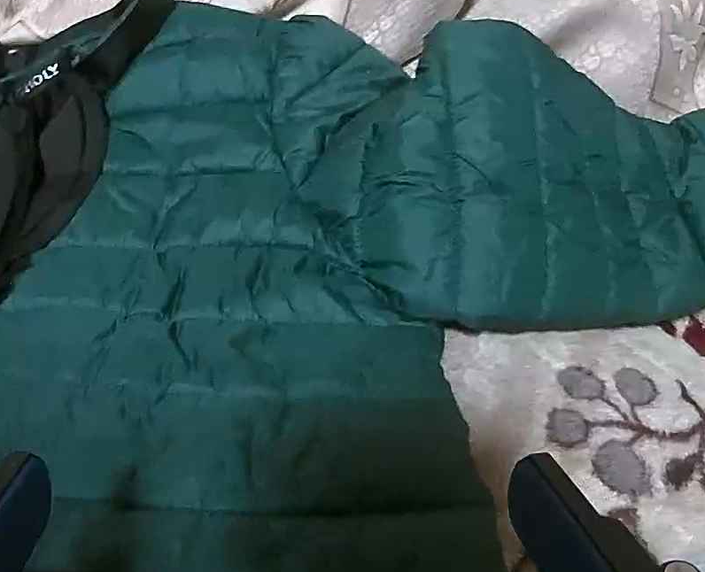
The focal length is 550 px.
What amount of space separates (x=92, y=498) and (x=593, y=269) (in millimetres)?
246

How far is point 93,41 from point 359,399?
0.309m

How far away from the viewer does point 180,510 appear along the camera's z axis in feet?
0.471

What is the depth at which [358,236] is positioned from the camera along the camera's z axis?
0.847 feet

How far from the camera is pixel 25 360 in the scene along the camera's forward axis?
0.181 m

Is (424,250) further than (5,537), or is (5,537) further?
(424,250)

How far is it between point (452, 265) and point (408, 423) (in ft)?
0.282

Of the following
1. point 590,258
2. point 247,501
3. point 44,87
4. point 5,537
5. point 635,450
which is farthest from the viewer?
point 44,87

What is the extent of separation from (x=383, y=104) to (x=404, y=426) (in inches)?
7.33

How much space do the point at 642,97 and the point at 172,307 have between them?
0.368 meters

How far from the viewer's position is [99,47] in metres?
0.304

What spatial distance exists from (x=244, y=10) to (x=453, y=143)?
20.3 centimetres

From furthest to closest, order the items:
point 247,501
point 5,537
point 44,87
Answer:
point 44,87 > point 247,501 > point 5,537

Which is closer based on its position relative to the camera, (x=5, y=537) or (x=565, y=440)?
(x=5, y=537)

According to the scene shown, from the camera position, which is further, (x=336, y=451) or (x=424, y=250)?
(x=424, y=250)

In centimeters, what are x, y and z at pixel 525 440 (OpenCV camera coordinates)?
(7.2, 6.2, 21.1)

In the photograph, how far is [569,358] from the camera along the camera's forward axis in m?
0.255

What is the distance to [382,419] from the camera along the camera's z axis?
0.181 metres

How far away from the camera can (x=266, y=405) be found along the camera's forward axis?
0.180 metres

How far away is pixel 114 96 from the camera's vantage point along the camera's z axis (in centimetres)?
30.9

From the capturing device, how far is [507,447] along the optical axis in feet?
0.682

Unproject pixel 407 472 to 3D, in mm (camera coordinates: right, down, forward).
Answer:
(19, 58, 165)

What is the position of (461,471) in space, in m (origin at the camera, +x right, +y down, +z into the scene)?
(0.037, 0.059, 0.167)
